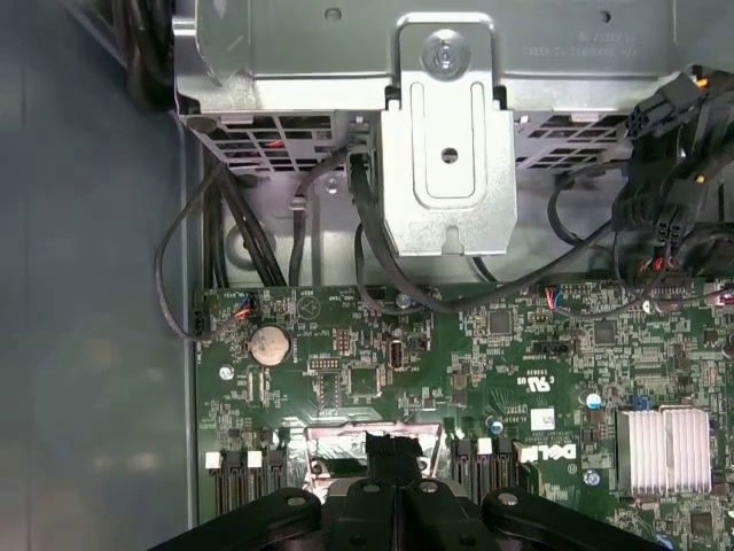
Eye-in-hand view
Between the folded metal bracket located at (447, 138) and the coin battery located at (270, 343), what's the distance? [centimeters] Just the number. 13.7
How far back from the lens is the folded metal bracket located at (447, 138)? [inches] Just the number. 6.5
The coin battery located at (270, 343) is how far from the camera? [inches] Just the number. 9.3
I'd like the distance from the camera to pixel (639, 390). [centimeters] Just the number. 25.1
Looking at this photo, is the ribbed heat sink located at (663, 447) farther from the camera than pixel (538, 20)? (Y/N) Y
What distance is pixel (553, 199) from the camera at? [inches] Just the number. 9.5
